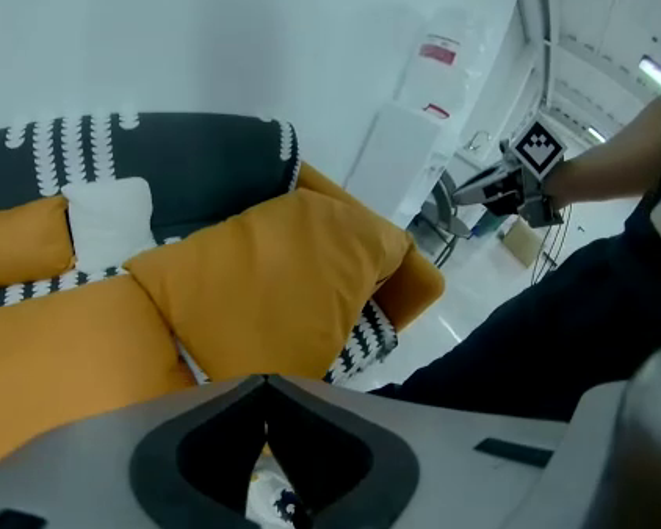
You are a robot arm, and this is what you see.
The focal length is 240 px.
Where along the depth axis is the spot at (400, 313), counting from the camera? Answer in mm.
624 millimetres.
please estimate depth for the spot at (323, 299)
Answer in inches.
14.1 inches.
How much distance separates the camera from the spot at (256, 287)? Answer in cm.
33.7 centimetres.
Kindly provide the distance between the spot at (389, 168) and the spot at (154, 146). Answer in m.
0.899 metres.
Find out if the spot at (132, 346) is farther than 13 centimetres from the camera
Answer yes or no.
Yes.
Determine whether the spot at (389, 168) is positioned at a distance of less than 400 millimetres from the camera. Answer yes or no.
No.
